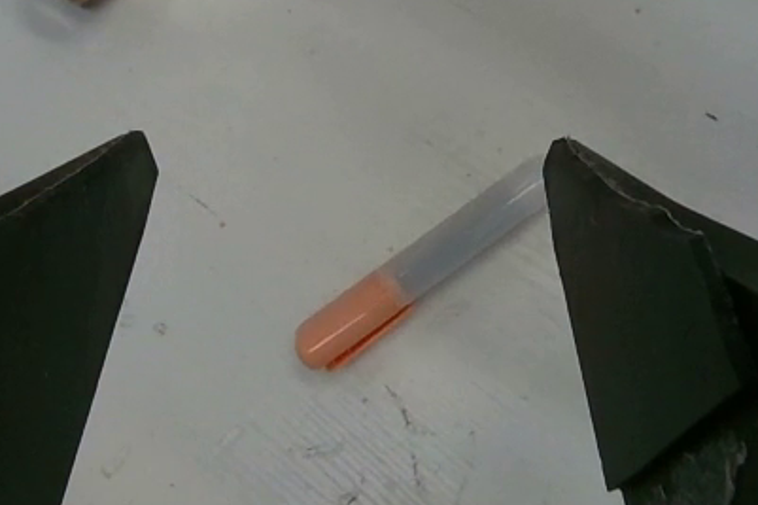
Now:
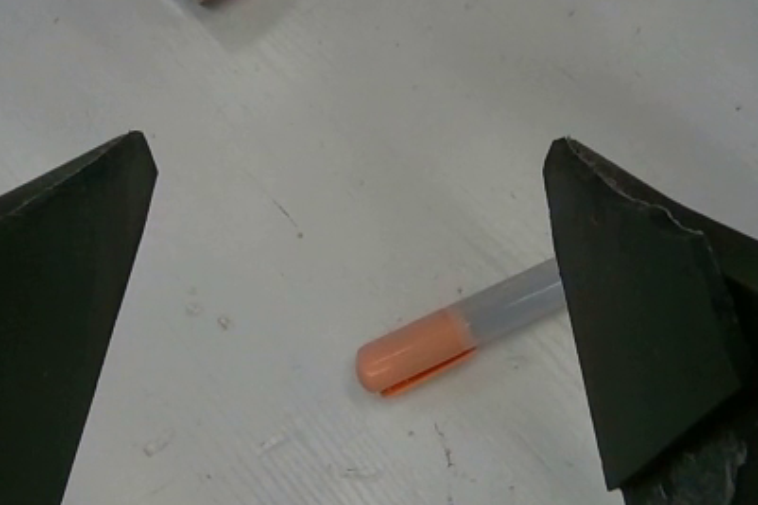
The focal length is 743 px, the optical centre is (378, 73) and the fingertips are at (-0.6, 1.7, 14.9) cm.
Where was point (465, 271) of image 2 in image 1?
[392, 227]
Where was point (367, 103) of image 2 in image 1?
[268, 76]
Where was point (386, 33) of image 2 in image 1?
[275, 1]
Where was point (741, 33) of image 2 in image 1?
out of view
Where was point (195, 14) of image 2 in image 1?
[77, 18]
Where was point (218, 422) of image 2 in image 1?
[171, 429]
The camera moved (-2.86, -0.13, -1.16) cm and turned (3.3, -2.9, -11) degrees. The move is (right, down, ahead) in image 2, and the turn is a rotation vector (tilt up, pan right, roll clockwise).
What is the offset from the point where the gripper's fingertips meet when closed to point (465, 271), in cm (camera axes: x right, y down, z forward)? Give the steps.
In image 1: (392, 227)
Lens distortion: small
Without the rotation = (392, 227) rotated by (-3.3, 2.9, 11) degrees = (396, 276)
Shift in x = 396 - 465 = -69 px
Pixels from centre = 396 - 378 = 18 px
Depth = (focal length * move right - pixels from centre * move ahead) / shift = (743 * (-2.86) - 18 * (-1.16)) / (-69) = (-2124.98 - (-20.88)) / (-69) = -2104.1 / (-69) = 30.5 cm
Right of the camera = (x - centre x) * depth / focal length = (465 - 378) * 30.5 / 743 = 3.6 cm
Down from the camera = (y - centre y) * depth / focal length = (271 - 73) * 30.5 / 743 = 8.1 cm
Offset = (right, down, depth) - fingertips = (3.6, 8.1, 30.5) - (-0.6, 1.7, 14.9) = (4.2, 6.4, 15.6) cm
Is that point where the fingertips would close? no
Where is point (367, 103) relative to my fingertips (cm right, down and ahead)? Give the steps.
In image 1: (268, 76)
Lens distortion: small
Without the rotation = (268, 76) rotated by (-3.3, 2.9, 11) degrees = (303, 101)
Shift in x = 303 - 367 = -64 px
Pixels from centre = 303 - 378 = -75 px
Depth = (focal length * move right - pixels from centre * move ahead) / shift = (743 * (-2.86) - (-75) * (-1.16)) / (-64) = (-2124.98 - 87) / (-64) = -2211.98 / (-64) = 34.6 cm
Right of the camera = (x - centre x) * depth / focal length = (367 - 378) * 34.6 / 743 = -0.5 cm
Down from the camera = (y - centre y) * depth / focal length = (103 - 73) * 34.6 / 743 = 1.4 cm
Offset = (right, down, depth) - fingertips = (-0.5, 1.4, 34.6) - (-0.6, 1.7, 14.9) = (0.1, -0.3, 19.7) cm
Is that point where the fingertips would close? no
